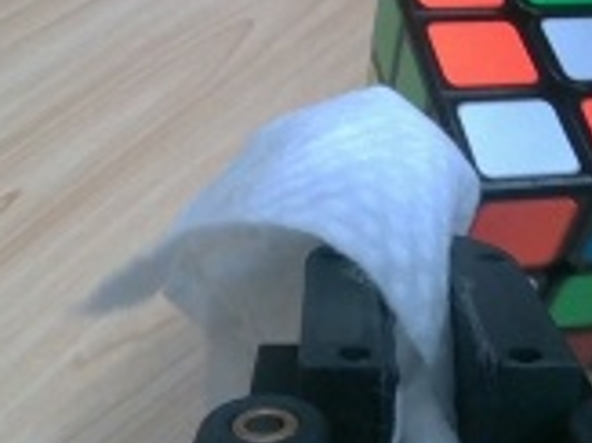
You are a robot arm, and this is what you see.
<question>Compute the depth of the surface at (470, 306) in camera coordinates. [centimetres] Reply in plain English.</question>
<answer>I'd say 8.3 cm.</answer>
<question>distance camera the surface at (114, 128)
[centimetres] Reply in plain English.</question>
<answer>Around 24.4 cm.</answer>
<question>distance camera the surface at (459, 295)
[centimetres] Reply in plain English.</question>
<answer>Roughly 8.6 cm from the viewpoint.</answer>
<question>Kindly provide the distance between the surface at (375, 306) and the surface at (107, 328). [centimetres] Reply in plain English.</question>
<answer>Straight line: 12.9 cm.</answer>
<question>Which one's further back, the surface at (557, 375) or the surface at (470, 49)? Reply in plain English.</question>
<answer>the surface at (470, 49)</answer>
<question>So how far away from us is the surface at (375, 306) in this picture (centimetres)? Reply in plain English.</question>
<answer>It's about 8.3 cm away.</answer>
